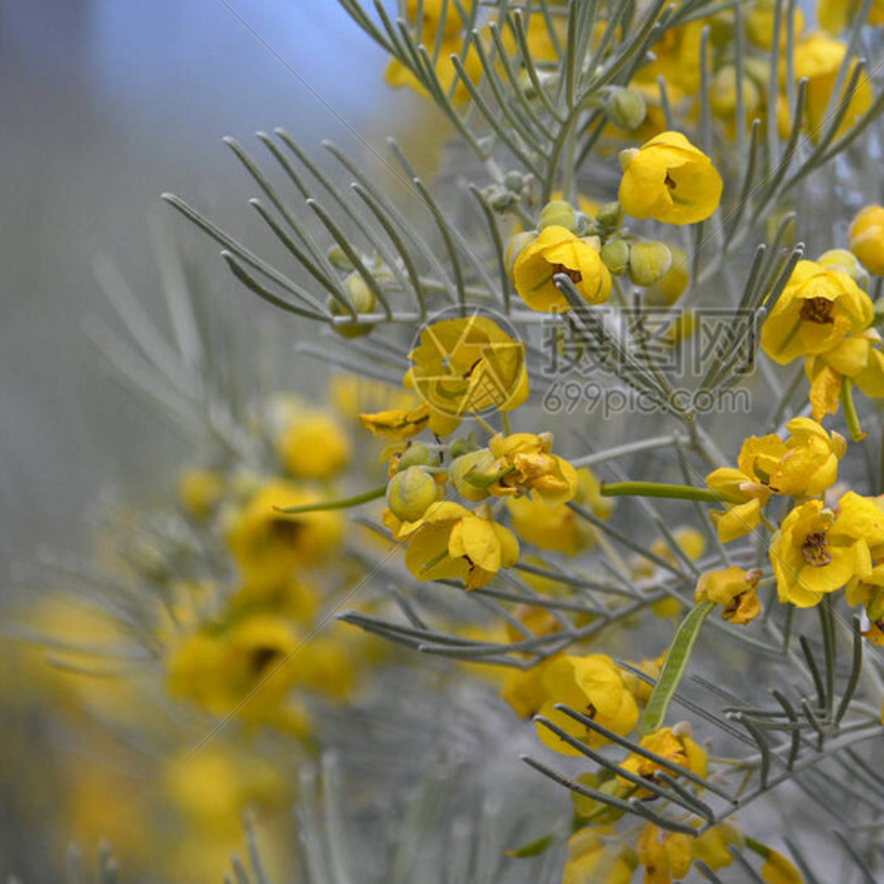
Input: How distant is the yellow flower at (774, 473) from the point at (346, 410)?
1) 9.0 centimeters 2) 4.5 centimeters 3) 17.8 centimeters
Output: 3
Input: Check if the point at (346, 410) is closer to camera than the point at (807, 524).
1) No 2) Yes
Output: 1
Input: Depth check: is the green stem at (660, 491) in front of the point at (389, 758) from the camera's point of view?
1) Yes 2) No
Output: 1
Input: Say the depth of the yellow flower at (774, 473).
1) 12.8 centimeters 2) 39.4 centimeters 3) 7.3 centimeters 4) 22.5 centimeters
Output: 4
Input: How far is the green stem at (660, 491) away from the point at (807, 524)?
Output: 2.0 centimeters
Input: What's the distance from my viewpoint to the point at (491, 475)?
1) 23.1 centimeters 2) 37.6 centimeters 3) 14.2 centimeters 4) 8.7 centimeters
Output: 1
